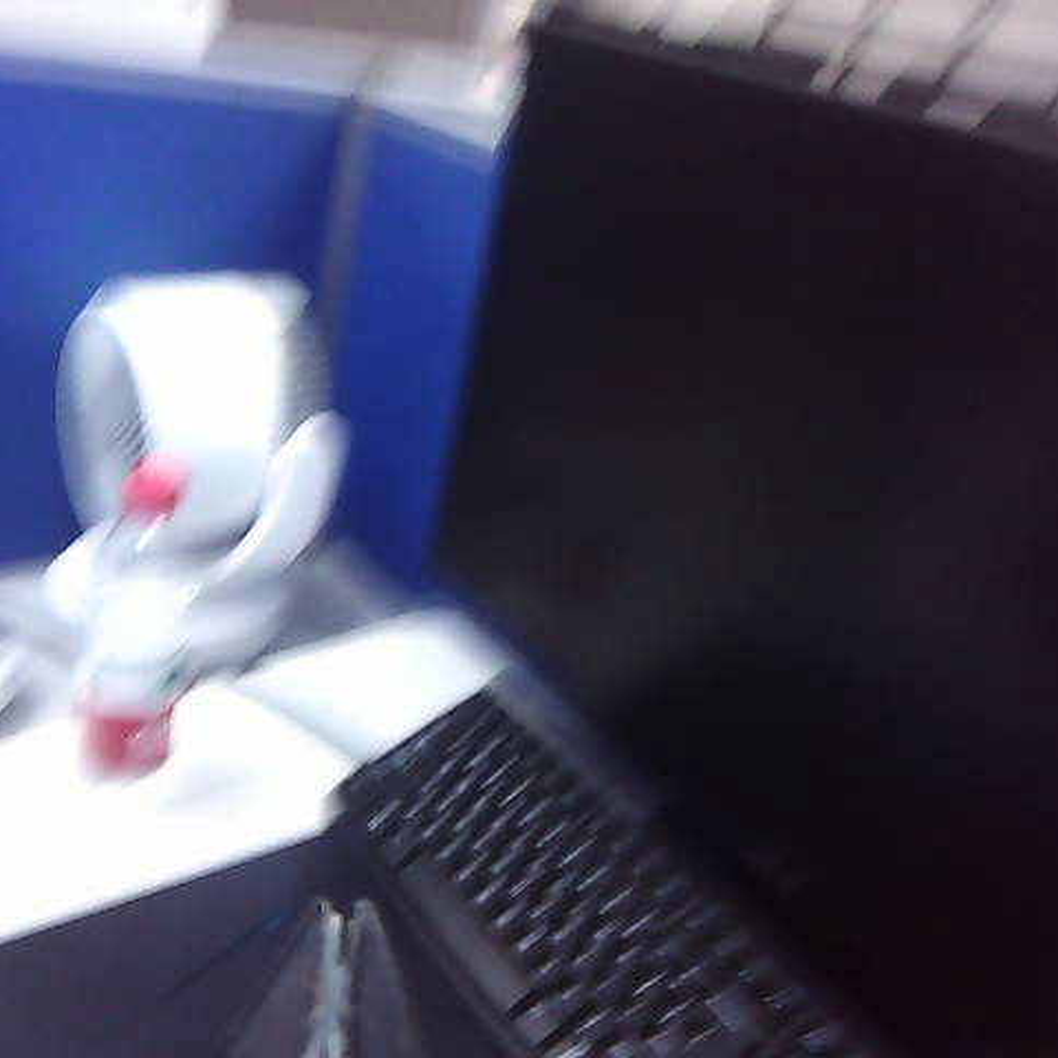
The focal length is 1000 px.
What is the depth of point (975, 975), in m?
0.448
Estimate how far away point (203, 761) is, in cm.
69.3
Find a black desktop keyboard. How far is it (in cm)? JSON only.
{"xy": [585, 926], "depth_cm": 58.8}
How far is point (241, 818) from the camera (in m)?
0.656
